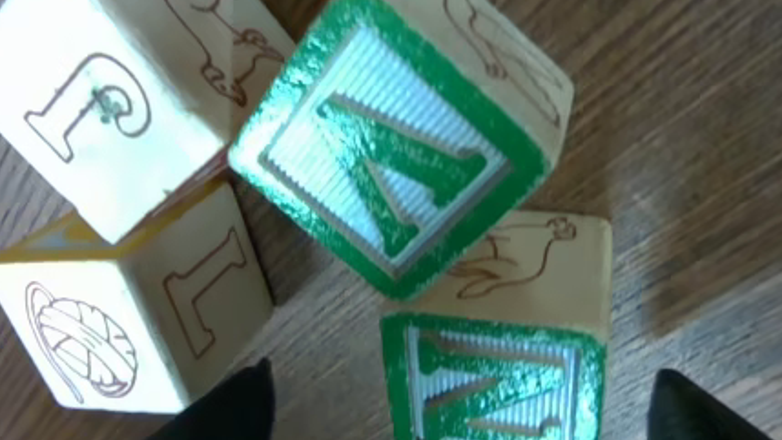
### Starting at the green-faced cube seen at (x=493, y=345) in the picture, which horizontal direction leads toward the plain cube seen at (x=141, y=311), right or left?
Left

### Turning the photo 90 degrees so its left edge becomes the bottom, would the plain cube seen at (x=141, y=311) be below or above the gripper?
Below

